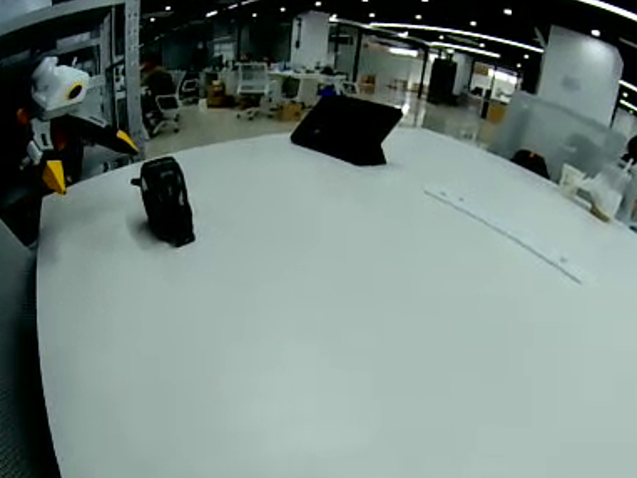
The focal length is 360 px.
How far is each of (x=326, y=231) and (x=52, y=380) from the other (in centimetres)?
32.1

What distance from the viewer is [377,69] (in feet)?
17.393

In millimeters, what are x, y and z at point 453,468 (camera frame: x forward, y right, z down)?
(171, 84, 136)

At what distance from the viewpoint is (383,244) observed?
0.392m

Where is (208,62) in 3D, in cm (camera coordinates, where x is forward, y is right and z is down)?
(511.6, -174.6, -297.5)

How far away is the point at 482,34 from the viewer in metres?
4.751

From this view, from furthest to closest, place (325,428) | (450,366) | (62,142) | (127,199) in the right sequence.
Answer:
(127,199) > (62,142) > (450,366) > (325,428)

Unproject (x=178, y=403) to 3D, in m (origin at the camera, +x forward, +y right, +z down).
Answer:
(0.207, -0.096, 0.107)

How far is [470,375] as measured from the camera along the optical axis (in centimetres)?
23.6

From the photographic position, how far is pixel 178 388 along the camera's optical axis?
0.713ft

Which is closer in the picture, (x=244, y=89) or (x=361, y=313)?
(x=361, y=313)

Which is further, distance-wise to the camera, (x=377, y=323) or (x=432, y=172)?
(x=432, y=172)

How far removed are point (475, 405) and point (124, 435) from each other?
0.802 ft

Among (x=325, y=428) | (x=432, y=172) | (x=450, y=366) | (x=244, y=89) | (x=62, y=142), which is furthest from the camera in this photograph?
(x=244, y=89)

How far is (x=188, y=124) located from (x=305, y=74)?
1.607 meters

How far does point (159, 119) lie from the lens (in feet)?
13.258

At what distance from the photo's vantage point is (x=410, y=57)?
5266mm

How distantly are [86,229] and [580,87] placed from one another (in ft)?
15.330

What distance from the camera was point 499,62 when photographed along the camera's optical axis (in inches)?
189.28

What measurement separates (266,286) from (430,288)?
0.512 ft

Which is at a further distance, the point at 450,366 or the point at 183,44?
the point at 183,44

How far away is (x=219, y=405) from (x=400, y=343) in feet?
0.475

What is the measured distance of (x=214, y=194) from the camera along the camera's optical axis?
1.638ft
